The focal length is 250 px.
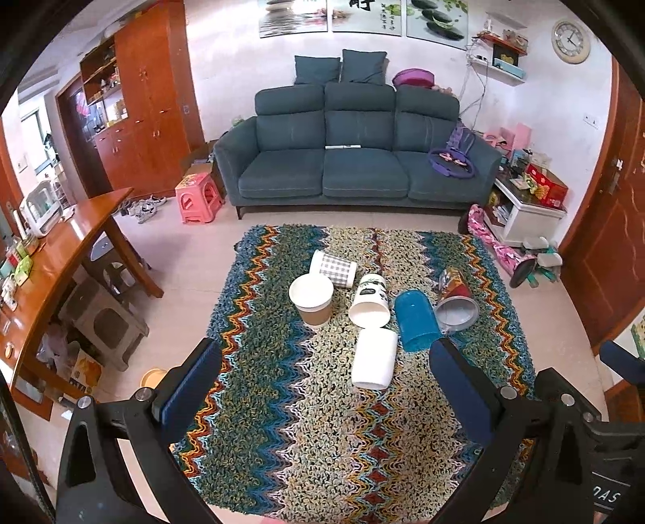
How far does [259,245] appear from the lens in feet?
2.010

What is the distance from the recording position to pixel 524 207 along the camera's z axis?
4.047ft

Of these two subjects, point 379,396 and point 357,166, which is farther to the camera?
point 357,166

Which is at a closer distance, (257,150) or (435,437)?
(435,437)

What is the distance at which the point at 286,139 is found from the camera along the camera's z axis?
1.836 metres

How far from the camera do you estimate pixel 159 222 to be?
1.937m

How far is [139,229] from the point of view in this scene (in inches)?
74.52

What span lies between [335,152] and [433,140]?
2.713 feet

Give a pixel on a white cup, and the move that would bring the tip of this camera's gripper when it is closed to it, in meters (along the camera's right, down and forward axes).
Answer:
[374, 358], offset (0.077, 0.099, 0.222)

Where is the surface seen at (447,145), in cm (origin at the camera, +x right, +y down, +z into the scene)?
(103.0, -103.0, 169.4)

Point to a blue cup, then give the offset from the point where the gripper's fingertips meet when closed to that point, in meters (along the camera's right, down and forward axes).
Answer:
[416, 321], offset (0.154, 0.051, 0.254)

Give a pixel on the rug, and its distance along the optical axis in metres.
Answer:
[258, 387], 0.367 metres

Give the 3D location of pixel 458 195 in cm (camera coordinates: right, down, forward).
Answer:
(92.0, -50.5, 145.9)

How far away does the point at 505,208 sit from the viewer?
5.086 ft

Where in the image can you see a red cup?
(456, 300)

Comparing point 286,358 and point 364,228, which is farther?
point 364,228

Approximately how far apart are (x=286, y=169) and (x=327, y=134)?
543 millimetres

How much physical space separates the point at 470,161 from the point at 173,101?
2.544 meters

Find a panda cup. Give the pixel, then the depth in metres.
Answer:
[370,300], 0.403 metres

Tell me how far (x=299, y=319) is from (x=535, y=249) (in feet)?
5.885

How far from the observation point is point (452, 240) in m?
0.614

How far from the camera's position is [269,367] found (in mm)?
394

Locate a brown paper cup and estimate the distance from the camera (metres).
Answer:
(311, 298), 0.396 metres
